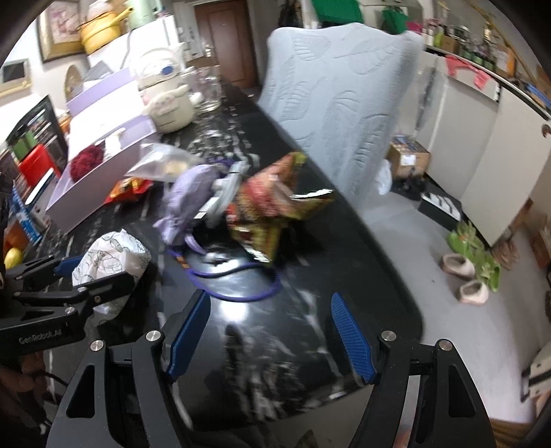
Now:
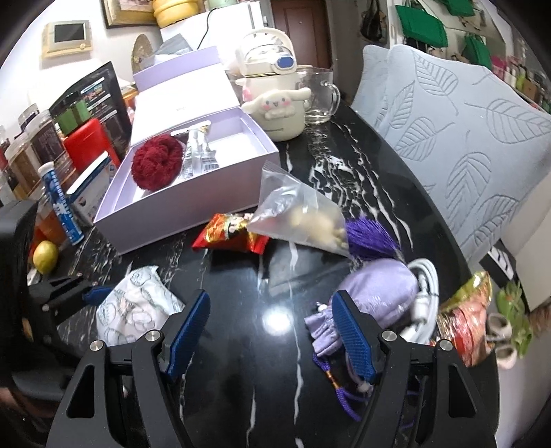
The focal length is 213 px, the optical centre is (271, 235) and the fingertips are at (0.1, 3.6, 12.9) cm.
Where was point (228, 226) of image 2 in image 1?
[123, 184]
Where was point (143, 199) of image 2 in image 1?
[75, 184]
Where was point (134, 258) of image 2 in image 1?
[75, 232]
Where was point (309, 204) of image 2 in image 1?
[172, 157]
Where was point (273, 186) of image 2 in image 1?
[148, 152]
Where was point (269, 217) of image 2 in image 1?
[140, 168]
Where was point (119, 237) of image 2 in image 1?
[64, 219]
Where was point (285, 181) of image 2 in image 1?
[154, 146]
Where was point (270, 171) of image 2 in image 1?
[146, 144]
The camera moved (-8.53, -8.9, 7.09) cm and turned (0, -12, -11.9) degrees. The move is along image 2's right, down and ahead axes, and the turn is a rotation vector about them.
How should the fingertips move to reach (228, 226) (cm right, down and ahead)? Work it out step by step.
Same point in image 1: (123, 184)
Lens distortion: too large to triangulate
Estimated depth ~ 17.6 cm
Right of the camera = (x - centre x) * depth / focal length = (228 - 271) * 17.6 / 213 = -3.6 cm
Down from the camera = (y - centre y) * depth / focal length = (226 - 235) * 17.6 / 213 = -0.7 cm
From the fingertips = (right, down, depth) - fingertips = (-3.6, -0.7, 17.6) - (0.1, 3.6, 12.9) = (-3.7, -4.3, 4.7) cm
Between the fingers? no
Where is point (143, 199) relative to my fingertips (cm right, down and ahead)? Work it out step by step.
Same point in image 1: (75, 184)
Lens distortion: too large to triangulate
Estimated depth ~ 18.2 cm
Right of the camera ~ -12.7 cm
Down from the camera ~ -3.6 cm
From the fingertips = (right, down, depth) - fingertips = (-12.7, -3.6, 18.2) - (0.1, 3.6, 12.9) = (-12.8, -7.2, 5.3) cm
Between the fingers? no
